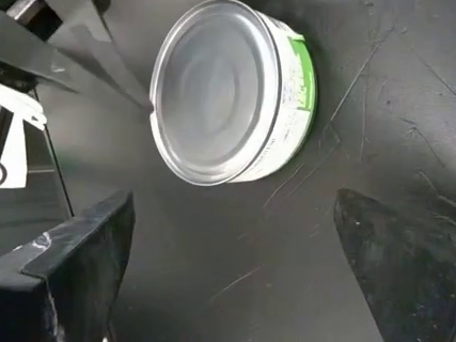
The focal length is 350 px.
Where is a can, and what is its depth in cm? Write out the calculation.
Position in the image: (234, 82)
Endpoints: (232, 0), (232, 182)
Span in the image = 182 - 0 = 182 px
Physical span ~ 7.6 cm
Distance = focal length * physical span / span in the image = 350 * 7.6 / 182 = 14.6 cm
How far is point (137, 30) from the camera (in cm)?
27.1
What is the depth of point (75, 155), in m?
0.35
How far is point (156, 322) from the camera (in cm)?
24.9
